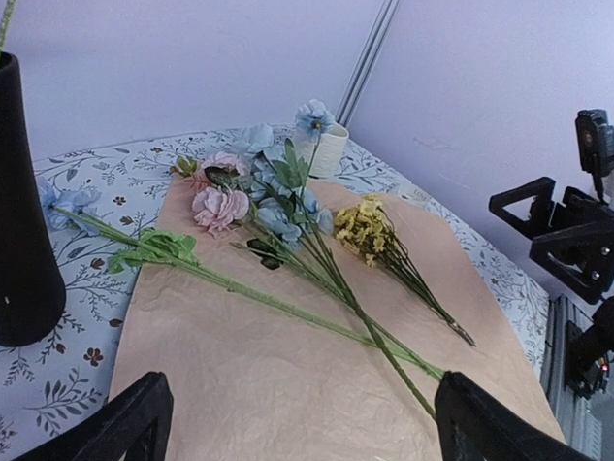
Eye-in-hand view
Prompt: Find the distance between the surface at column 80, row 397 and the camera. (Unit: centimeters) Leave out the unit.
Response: 19.1

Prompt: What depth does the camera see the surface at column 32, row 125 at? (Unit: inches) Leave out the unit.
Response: 12.8

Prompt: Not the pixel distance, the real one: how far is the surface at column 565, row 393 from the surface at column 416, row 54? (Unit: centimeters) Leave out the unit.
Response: 77.2

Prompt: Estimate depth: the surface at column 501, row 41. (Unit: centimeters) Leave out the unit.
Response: 55.8

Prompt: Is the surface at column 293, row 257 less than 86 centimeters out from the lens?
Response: Yep

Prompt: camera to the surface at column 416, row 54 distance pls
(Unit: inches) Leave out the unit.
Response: 27.4

